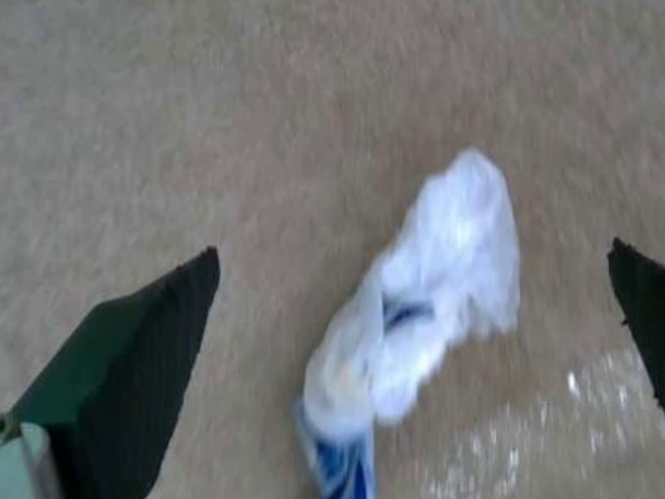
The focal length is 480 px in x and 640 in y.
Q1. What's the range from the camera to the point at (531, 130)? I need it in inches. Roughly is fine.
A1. 12 in

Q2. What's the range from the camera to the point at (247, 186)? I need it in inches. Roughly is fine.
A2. 12 in

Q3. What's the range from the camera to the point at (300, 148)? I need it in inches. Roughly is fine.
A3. 12 in

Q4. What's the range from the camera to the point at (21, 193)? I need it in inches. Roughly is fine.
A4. 12 in

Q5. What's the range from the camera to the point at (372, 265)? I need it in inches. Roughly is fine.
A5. 10 in

